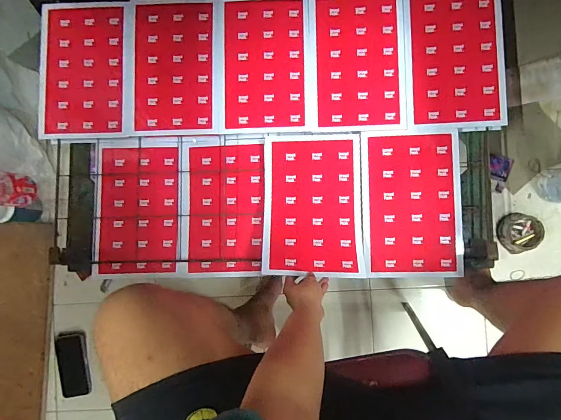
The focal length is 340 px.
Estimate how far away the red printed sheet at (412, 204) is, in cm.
74.5
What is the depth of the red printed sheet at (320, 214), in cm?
74.1
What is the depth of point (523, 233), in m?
0.868
